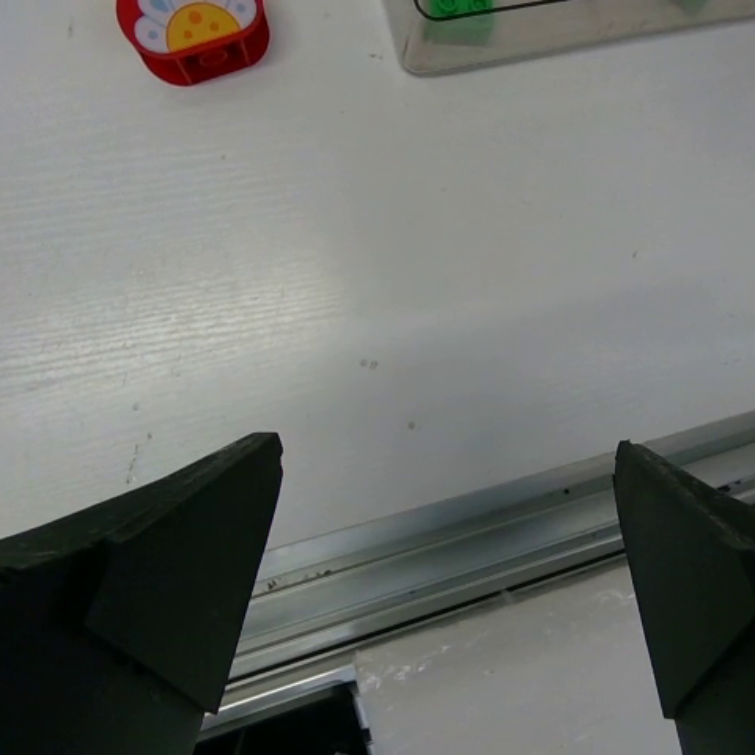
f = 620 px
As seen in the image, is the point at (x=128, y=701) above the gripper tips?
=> No.
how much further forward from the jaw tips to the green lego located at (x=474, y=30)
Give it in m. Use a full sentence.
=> For the fingertips to be even with the green lego located at (x=474, y=30), the arm must advance 0.25 m.
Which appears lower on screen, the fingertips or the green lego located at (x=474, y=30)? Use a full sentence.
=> In the photo, the fingertips appear lower than the green lego located at (x=474, y=30).
